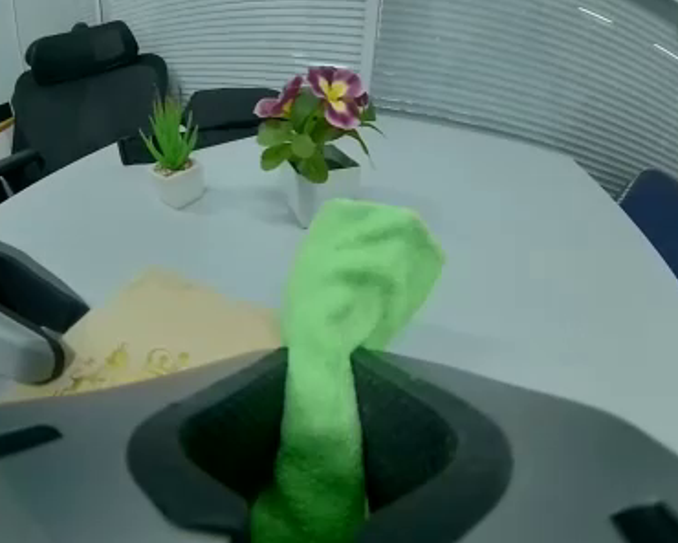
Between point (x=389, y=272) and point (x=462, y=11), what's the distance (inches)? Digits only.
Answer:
28.5
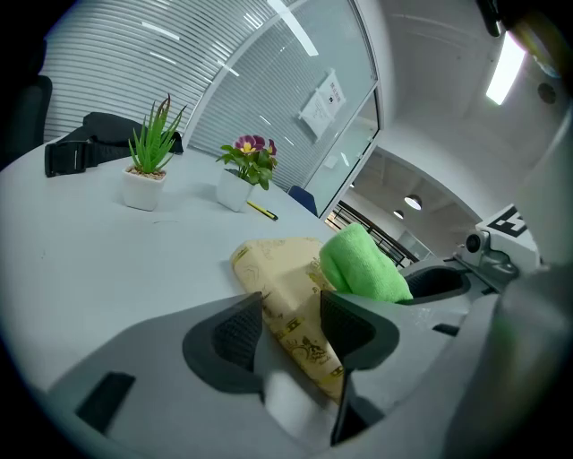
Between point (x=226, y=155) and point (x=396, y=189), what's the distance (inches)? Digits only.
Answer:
161.5
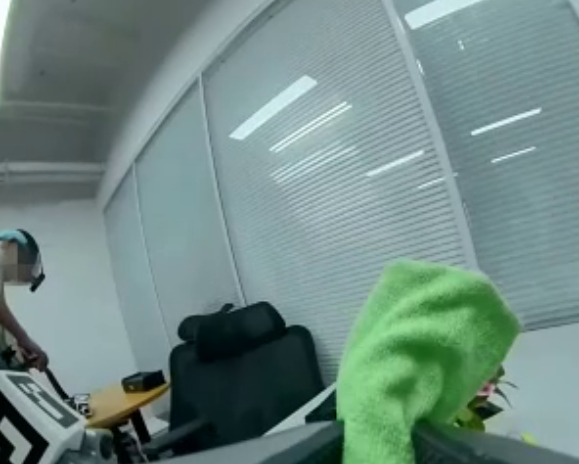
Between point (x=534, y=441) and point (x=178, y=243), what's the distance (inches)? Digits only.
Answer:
78.7
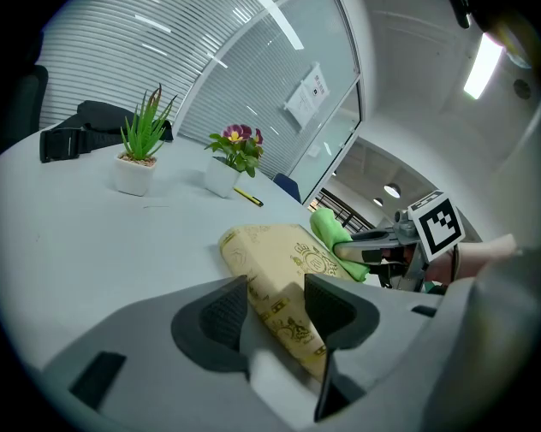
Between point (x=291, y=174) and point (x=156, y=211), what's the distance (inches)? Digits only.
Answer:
53.4
